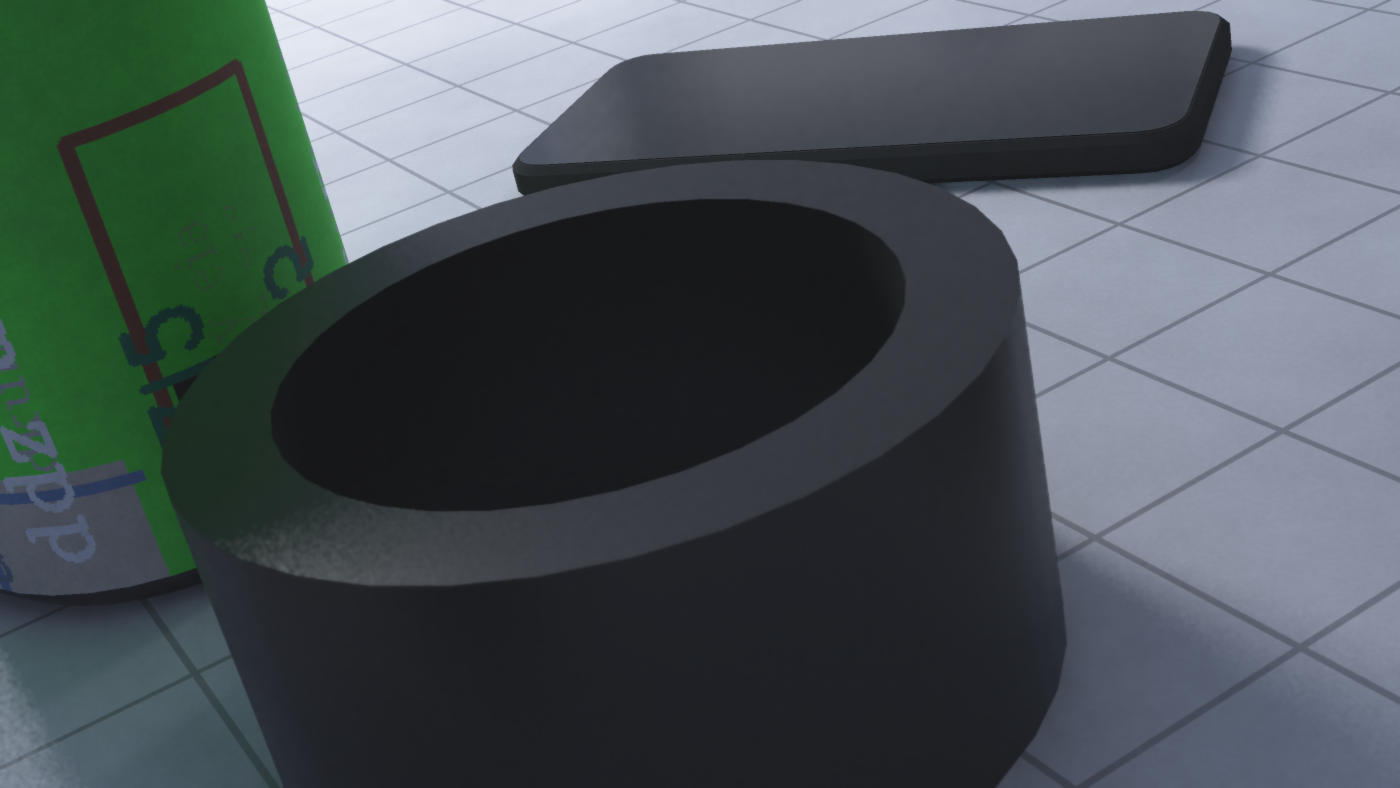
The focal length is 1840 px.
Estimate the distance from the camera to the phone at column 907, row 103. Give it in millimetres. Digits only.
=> 378
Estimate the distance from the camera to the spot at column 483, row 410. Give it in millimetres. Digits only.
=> 257
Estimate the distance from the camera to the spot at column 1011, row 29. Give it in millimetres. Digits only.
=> 406
